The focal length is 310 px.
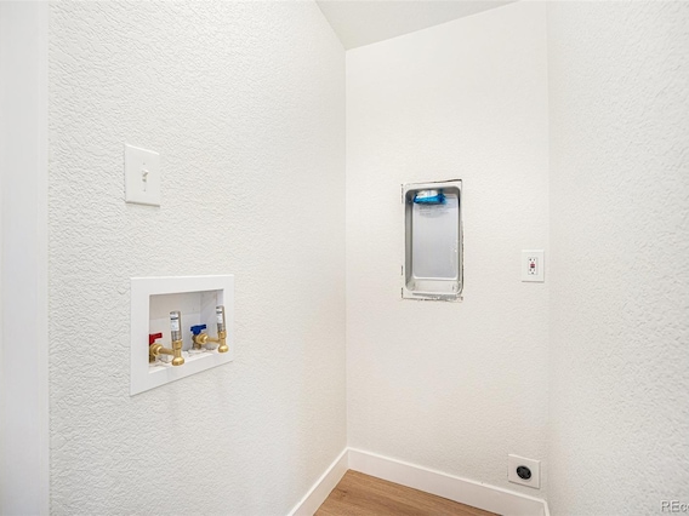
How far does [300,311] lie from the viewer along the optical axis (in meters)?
1.31

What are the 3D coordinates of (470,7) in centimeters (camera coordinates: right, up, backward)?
(56, 112, -139)

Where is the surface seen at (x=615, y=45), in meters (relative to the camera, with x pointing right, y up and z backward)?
(0.52, 0.41, -0.59)

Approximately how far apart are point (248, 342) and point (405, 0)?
5.09ft

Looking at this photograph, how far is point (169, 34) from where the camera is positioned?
79 cm

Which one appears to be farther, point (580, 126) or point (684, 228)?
point (580, 126)

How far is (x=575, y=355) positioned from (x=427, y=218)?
0.87m

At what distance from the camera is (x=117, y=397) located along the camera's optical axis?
68 centimetres

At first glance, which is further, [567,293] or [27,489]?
[567,293]

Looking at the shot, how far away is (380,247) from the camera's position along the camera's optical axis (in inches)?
64.0

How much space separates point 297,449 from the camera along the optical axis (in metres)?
1.29

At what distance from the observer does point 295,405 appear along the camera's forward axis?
1.28 meters

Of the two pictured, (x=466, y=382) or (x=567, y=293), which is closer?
(x=567, y=293)

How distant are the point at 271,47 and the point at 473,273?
123cm

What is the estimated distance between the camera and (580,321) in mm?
835

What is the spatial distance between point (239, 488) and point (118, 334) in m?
0.66

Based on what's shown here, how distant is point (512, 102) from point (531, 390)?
125cm

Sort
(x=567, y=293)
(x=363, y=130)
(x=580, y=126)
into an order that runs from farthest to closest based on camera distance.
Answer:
(x=363, y=130), (x=567, y=293), (x=580, y=126)

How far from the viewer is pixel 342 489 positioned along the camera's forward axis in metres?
1.51

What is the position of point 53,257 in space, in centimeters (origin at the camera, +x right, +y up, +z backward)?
(-53, 0, -59)

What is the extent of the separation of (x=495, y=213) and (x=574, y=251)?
521 mm

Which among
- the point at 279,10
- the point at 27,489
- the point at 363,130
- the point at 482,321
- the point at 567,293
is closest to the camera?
the point at 27,489

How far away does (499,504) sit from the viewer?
135cm
